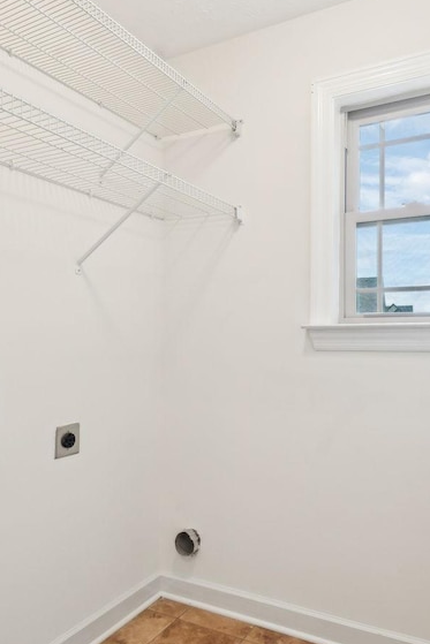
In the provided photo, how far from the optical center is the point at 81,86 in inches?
78.4

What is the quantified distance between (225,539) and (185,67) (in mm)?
2129

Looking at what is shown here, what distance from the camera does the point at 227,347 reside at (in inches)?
85.3

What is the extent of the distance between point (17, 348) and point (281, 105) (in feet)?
4.59

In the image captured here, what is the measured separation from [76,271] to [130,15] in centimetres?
106

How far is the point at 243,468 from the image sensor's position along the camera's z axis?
211 cm

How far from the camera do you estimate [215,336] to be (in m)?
2.20

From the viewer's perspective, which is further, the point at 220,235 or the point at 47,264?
the point at 220,235

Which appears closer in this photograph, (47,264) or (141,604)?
(47,264)

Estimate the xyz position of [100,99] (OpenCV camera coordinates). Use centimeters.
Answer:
(-46, -90, 209)

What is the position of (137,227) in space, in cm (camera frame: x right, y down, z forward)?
(-33, -42, 224)

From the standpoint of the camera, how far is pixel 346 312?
1990mm

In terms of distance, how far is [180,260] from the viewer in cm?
232

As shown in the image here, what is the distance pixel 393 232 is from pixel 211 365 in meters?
0.94

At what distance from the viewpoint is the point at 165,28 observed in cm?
213

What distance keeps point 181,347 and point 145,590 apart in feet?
3.58

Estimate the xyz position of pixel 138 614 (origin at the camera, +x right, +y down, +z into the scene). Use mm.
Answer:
(-321, 1256, 2137)

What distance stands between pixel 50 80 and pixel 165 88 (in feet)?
1.53

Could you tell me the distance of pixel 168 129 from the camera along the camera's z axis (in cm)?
233

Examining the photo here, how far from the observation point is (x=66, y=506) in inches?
74.2
